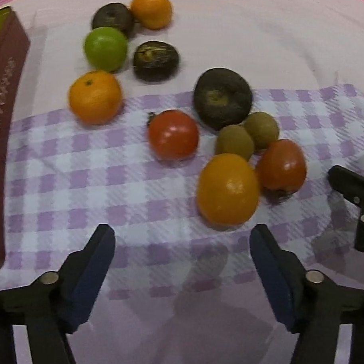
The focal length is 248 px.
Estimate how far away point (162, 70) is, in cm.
17.3
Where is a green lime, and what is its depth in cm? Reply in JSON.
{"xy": [106, 48], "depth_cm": 16.3}
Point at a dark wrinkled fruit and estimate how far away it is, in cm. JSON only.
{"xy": [222, 98], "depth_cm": 15.5}
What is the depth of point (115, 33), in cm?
16.4
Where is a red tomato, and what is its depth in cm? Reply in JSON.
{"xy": [281, 164], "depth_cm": 13.4}
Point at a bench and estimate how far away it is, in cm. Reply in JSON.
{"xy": [265, 24], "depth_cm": 21.8}
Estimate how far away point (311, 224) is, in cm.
14.9
